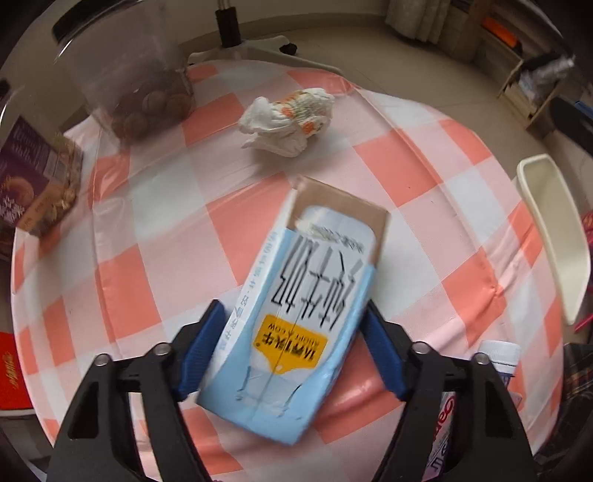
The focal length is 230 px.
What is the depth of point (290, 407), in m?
0.078
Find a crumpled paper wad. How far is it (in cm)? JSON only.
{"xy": [289, 119], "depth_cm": 12.2}
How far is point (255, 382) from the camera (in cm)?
8.0
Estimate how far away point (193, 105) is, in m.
0.169
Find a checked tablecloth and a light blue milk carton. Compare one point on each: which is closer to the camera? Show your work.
Checked tablecloth: at (148, 260), depth ≈ 12.8 cm
Light blue milk carton: at (304, 319), depth ≈ 8.7 cm
Compare the depths: 8.7 < 12.8
Answer: light blue milk carton
